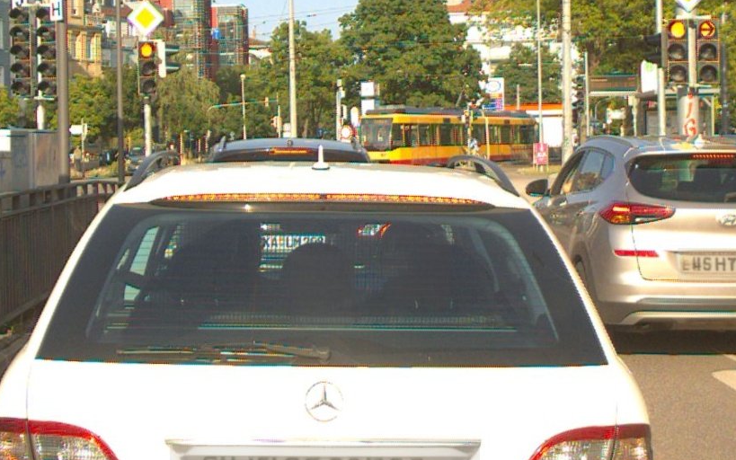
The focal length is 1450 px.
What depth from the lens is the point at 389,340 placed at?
132 inches

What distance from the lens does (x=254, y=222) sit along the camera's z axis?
3631mm

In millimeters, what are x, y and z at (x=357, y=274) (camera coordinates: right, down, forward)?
(-28, 110, 3806)

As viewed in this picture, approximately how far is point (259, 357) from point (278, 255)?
269 mm

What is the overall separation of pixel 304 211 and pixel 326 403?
566 mm

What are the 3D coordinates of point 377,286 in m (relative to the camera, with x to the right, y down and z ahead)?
(0.02, 0.12, 3.41)

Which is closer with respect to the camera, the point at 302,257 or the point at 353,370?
the point at 353,370

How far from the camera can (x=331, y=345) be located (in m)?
3.33

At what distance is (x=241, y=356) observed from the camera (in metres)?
3.31

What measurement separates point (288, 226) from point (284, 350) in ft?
1.16

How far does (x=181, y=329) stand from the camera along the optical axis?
11.6 feet

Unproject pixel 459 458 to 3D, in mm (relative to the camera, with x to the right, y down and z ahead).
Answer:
(209, 498, 3355)

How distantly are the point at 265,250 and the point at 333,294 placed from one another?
8.1 inches

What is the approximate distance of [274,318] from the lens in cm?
339

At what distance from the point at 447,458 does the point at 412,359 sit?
227 millimetres

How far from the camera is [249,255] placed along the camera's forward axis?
3.63 meters

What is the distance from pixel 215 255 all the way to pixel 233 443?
0.51 metres

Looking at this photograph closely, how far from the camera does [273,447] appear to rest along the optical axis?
127 inches

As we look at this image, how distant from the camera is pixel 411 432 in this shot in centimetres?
330

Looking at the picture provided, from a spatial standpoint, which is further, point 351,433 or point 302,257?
point 302,257
